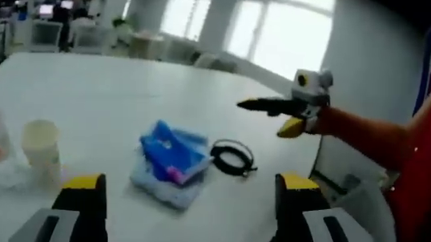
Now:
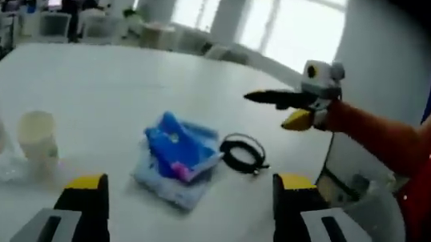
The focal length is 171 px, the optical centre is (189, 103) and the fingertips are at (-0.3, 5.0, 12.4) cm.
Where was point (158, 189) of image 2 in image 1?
[155, 191]
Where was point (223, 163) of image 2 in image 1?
[213, 167]
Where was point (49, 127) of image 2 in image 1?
[52, 136]
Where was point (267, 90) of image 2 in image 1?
[258, 99]
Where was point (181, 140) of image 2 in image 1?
[174, 146]
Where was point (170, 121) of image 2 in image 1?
[163, 129]
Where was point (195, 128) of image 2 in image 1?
[186, 135]
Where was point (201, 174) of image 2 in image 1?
[193, 177]
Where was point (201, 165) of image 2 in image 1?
[193, 168]
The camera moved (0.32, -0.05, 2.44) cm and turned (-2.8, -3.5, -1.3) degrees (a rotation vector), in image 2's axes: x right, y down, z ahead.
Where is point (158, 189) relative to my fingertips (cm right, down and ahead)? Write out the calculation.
Same point in image 1: (155, 191)
Lens distortion: too large to triangulate
Estimated depth: about 22.6 cm
Right of the camera: about -4.6 cm
Down from the camera: about 12.6 cm
From the fingertips = (right, down, depth) - fingertips = (-4.6, 12.6, 22.6) - (-0.3, 5.0, 12.4) = (-4.3, 7.6, 10.2) cm
If I closed now, would that point be between the fingertips? no
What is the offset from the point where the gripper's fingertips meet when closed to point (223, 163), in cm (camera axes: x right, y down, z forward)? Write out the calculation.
Same point in image 1: (213, 167)
Lens distortion: small
With the camera's turn undone = (213, 167) rotated by (2.8, 3.5, 1.3) degrees = (222, 159)
Shift in y = 159 - 163 = -4 px, too small to triangulate
Estimated depth: about 33.4 cm
Right of the camera: about 7.0 cm
Down from the camera: about 12.5 cm
From the fingertips = (right, down, depth) - fingertips = (7.0, 12.5, 33.4) - (-0.3, 5.0, 12.4) = (7.3, 7.5, 21.0) cm
If I closed now, would that point be between the fingertips? no
